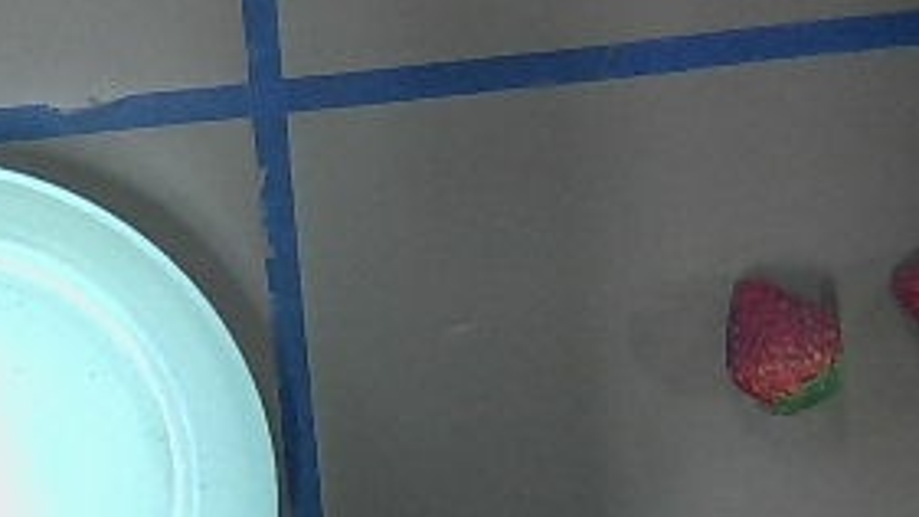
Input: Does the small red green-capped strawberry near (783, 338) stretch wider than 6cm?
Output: No.
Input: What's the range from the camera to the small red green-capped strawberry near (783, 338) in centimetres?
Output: About 43.2cm.
